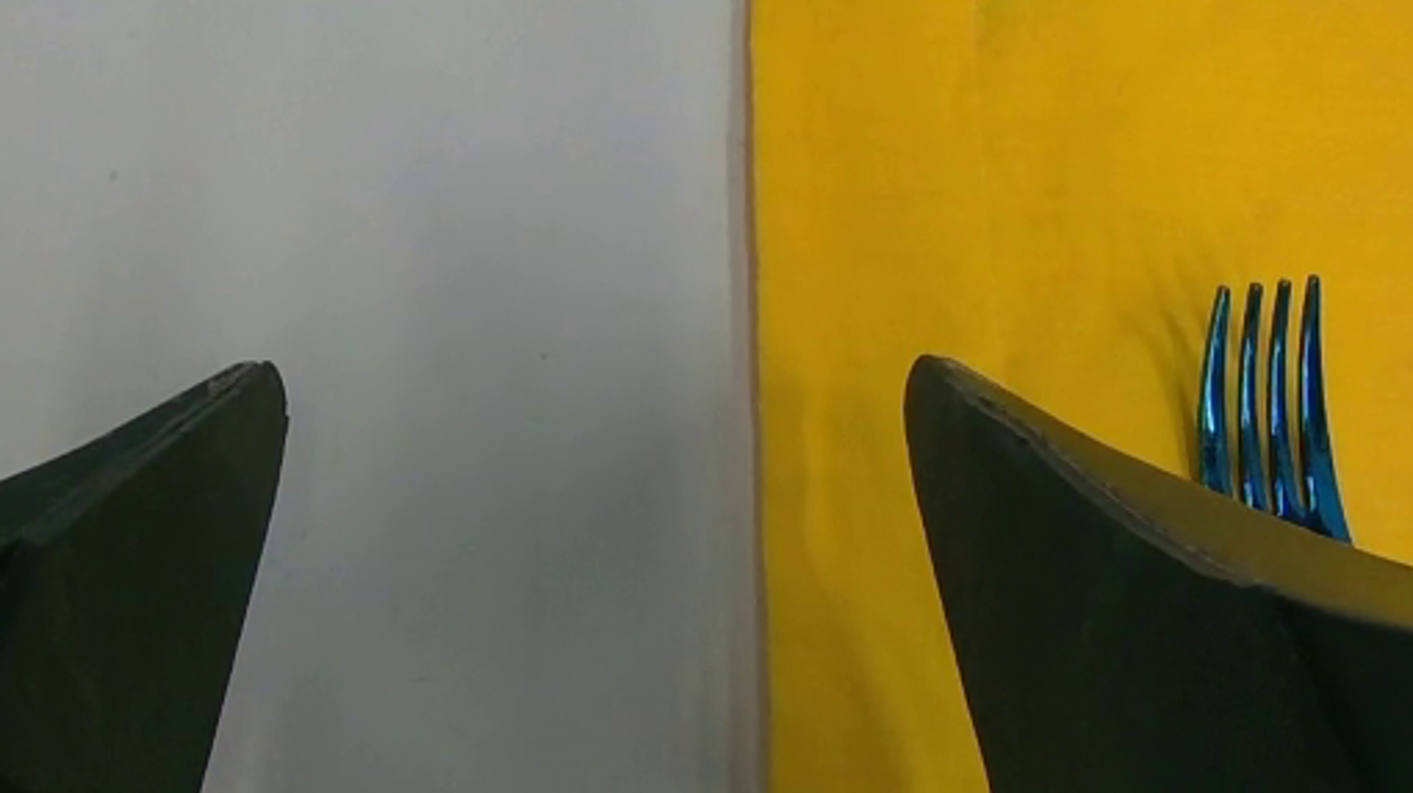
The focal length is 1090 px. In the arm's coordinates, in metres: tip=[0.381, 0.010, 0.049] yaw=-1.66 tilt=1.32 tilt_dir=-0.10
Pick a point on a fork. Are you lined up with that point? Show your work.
Fork: pixel (1267, 483)
Where the gripper would land if it went straight down: (583, 455)
Gap right in the image ≈ 0.113 m
Gap up in the image ≈ -0.004 m
Image right, in the arm's axes = (cos(yaw), sin(yaw)) = (cos(-1.66), sin(-1.66)) = (-0.089, -0.996)
Image up, in the arm's axes = (-sin(yaw), cos(yaw)) = (0.996, -0.089)
Move = gap right × image right + gap up × image up = 0.113 × (-0.089, -0.996) + (-0.004) × (0.996, -0.089) = (-0.014, -0.112) m
New position = tip + move = (0.381, 0.010) + (-0.014, -0.112) = (0.367, -0.102) m
Length of the move = √((-0.014)² + (-0.112)²) = 0.113 m
Lined up (within 0.02 m)? 0.113 ≥ 0.02, so no
